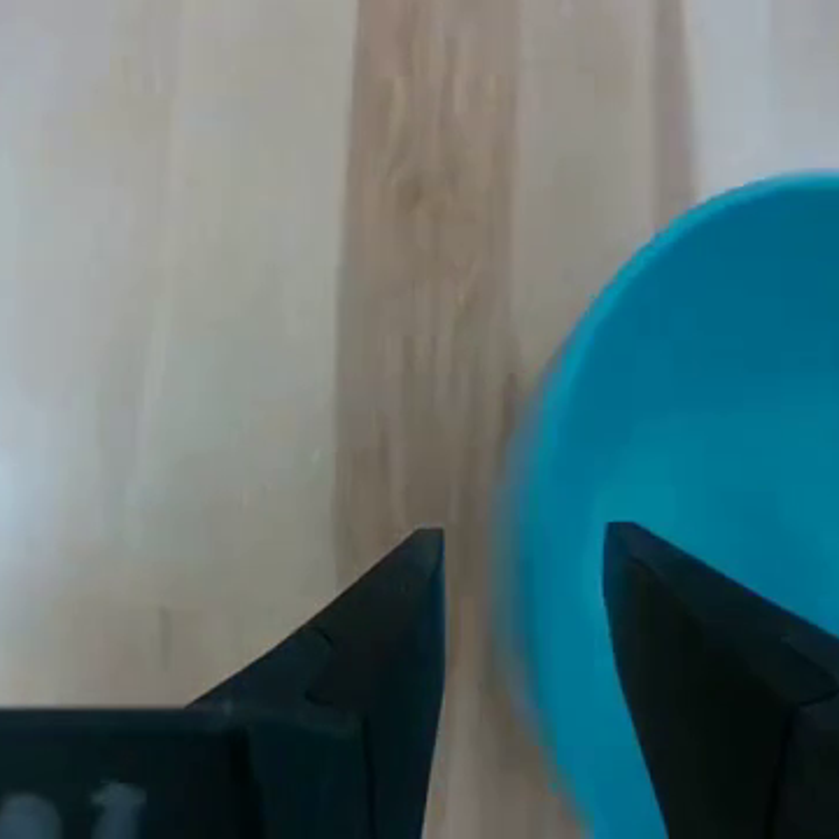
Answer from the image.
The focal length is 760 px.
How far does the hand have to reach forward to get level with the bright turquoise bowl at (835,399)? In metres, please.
Moving straight along its axis, the tool tip reaches the level of the bright turquoise bowl at (835,399) after 0.088 metres.
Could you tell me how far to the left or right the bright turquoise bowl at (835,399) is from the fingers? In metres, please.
Lining my fingers up with the bright turquoise bowl at (835,399) takes a sideways move of 0.088 metres to the right.
